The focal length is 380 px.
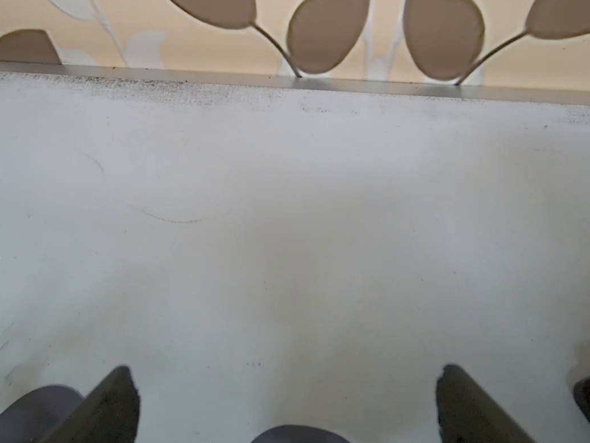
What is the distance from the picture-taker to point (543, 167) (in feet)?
1.001

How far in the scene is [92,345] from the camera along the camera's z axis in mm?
259

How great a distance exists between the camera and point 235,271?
278mm

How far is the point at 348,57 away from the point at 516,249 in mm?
216

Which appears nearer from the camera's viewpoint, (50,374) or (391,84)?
(50,374)

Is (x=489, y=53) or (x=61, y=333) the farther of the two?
(x=489, y=53)

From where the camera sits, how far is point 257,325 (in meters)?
0.260

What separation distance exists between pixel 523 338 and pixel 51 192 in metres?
0.364

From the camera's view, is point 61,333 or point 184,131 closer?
point 61,333

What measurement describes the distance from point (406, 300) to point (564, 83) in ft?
0.881

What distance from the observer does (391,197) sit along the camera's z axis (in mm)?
299

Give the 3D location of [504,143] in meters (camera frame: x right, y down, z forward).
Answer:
(0.175, -0.062, 0.317)

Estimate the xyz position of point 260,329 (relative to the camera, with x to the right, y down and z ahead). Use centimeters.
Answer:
(-2.2, 6.4, 25.9)

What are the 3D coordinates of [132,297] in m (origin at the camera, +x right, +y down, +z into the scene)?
(-0.114, 0.048, 0.273)

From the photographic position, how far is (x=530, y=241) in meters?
0.278

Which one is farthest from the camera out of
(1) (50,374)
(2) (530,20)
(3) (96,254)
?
(2) (530,20)

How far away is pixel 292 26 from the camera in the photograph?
34.2 cm

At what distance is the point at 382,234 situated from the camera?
28.5 cm

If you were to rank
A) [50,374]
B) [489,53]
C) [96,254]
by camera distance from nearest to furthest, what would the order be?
[50,374]
[96,254]
[489,53]

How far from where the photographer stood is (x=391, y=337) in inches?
9.97

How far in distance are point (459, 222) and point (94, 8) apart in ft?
1.253

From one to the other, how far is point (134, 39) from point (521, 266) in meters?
0.398

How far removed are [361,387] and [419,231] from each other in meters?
0.109
